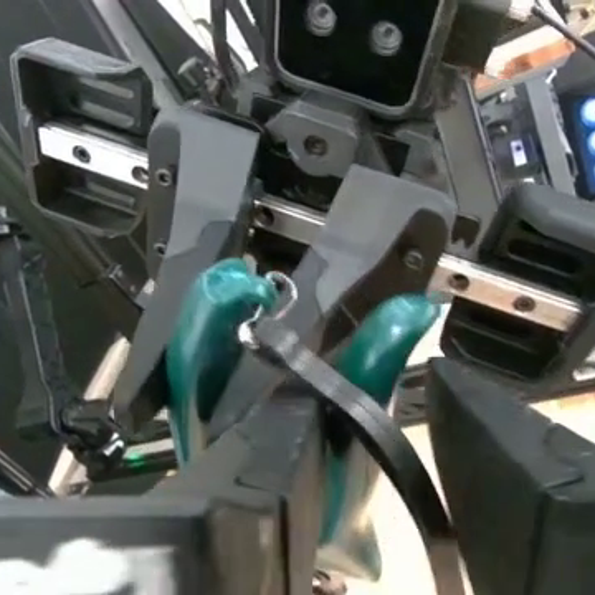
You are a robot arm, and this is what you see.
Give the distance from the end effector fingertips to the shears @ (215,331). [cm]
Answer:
Something like 3.6 cm.
